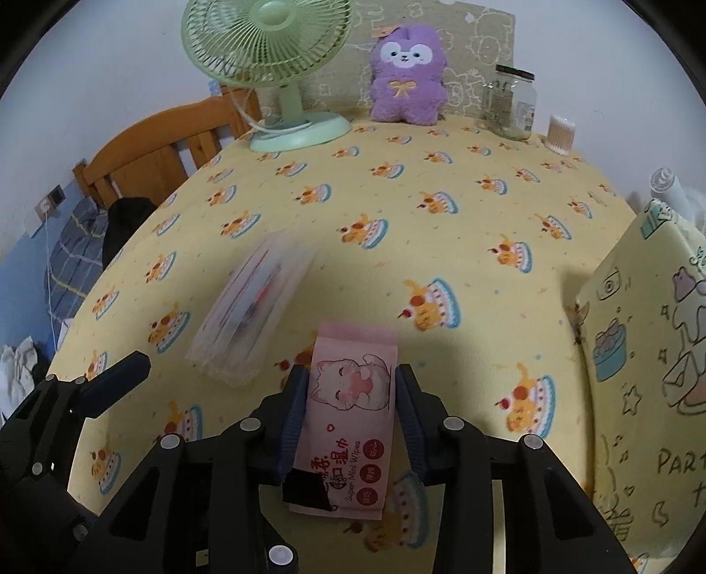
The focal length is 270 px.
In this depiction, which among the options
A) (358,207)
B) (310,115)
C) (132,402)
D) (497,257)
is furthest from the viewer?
(310,115)

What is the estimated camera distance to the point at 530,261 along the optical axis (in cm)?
17.0

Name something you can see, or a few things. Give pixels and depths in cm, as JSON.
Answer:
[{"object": "yellow cake-print tablecloth", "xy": [441, 186], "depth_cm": 23.9}]

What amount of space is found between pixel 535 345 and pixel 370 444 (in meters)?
0.109

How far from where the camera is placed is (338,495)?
0.293 feet

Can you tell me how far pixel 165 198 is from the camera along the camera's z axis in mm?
685

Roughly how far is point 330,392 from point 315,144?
14.06 inches

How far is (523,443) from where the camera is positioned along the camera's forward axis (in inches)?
2.51

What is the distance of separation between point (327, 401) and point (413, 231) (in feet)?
0.466

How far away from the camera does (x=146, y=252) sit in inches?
8.86

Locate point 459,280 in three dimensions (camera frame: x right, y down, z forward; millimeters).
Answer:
(69, -15, 164)

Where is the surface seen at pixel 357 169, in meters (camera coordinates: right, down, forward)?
(0.007, -0.148, 0.274)

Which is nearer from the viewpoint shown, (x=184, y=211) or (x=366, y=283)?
(x=366, y=283)

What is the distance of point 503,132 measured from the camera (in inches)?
13.77

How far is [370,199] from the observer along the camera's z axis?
22.9 cm

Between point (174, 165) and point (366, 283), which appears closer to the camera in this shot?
point (366, 283)

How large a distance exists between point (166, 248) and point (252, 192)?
0.110m

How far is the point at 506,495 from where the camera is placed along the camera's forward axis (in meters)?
0.060
